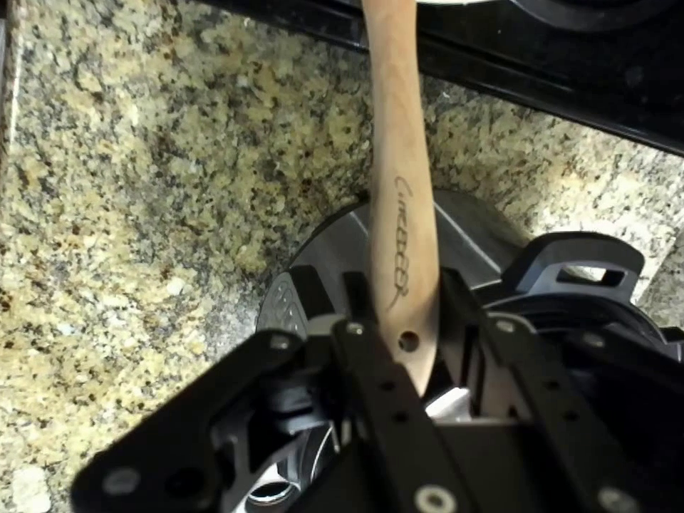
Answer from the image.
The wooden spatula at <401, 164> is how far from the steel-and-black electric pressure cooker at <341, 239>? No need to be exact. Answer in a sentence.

It comes to 199 mm.

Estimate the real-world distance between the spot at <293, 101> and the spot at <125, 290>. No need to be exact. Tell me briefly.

Roughly 199 mm.

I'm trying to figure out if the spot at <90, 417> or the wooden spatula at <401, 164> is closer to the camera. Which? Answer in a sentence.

That's the wooden spatula at <401, 164>.

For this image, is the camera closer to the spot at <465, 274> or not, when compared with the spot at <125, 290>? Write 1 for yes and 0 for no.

1

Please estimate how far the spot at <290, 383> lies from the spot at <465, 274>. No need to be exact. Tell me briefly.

Estimated: 191 mm.

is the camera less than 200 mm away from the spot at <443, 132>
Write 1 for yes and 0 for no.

0

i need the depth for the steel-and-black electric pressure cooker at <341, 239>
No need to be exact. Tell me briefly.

Around 364 mm.

